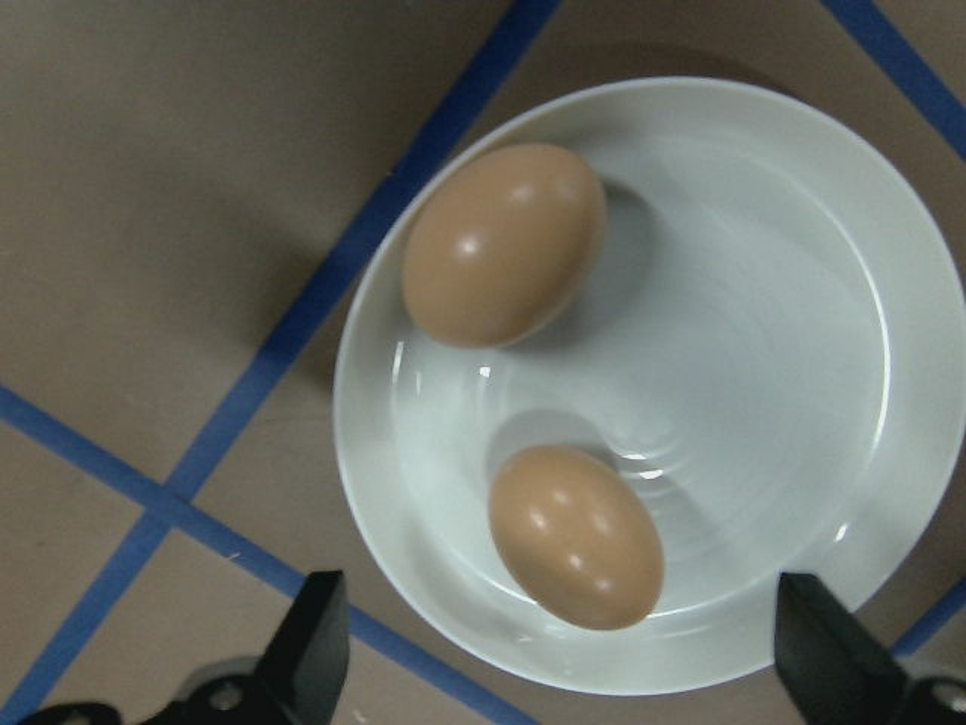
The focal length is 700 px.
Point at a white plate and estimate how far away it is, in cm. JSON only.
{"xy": [784, 301], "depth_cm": 20.9}
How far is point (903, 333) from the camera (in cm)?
21.2
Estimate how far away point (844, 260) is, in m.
0.206
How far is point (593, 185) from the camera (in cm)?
17.2
